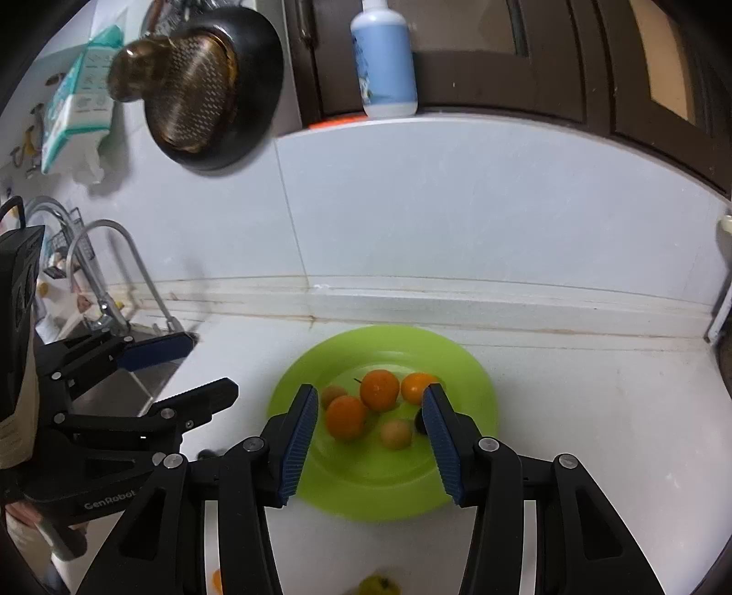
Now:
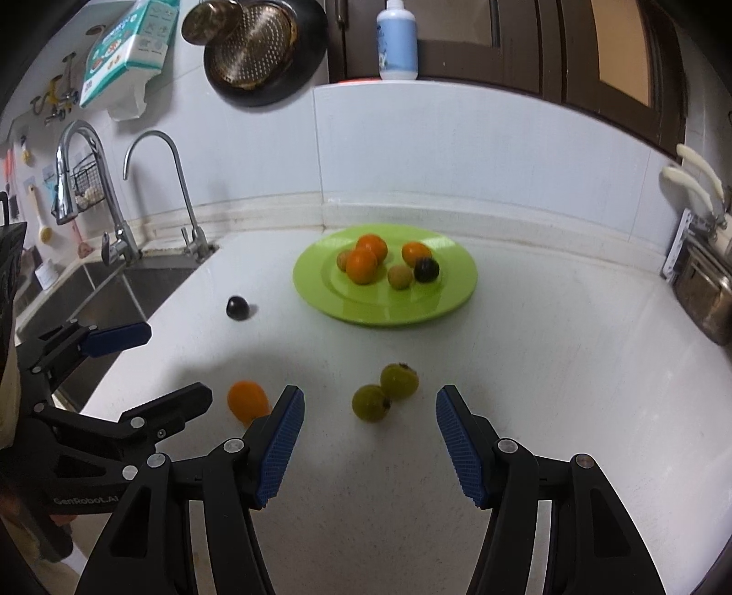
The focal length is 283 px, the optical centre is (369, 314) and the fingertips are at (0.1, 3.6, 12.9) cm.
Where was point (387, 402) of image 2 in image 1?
out of view
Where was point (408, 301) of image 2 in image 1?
[407, 473]
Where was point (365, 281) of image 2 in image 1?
[354, 437]
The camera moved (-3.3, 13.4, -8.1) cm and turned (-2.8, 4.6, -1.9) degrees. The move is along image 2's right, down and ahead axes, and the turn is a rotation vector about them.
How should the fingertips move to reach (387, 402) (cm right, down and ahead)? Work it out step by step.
Same point in image 1: out of view, so can't triangulate
Estimated depth ≈ 18.9 cm
Right of the camera ≈ 1.2 cm
Down from the camera ≈ 6.1 cm
From the fingertips = (right, down, depth) - fingertips = (1.2, 6.1, 18.9) - (0.1, 3.6, 12.9) = (1.1, 2.5, 6.0) cm
Would closing now pinch that exact spot? no
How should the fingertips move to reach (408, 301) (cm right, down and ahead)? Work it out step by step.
Same point in image 1: (407, 473)
Lens distortion: too large to triangulate
Estimated depth ≈ 29.6 cm
Right of the camera = (x - centre x) · depth / focal length = (408 - 369) · 29.6 / 283 = 4.1 cm
Down from the camera = (y - centre y) · depth / focal length = (301 - 314) · 29.6 / 283 = -1.4 cm
From the fingertips = (right, down, depth) - fingertips = (4.1, -1.4, 29.6) - (0.1, 3.6, 12.9) = (4.0, -5.0, 16.7) cm
Would closing now pinch that exact spot? no
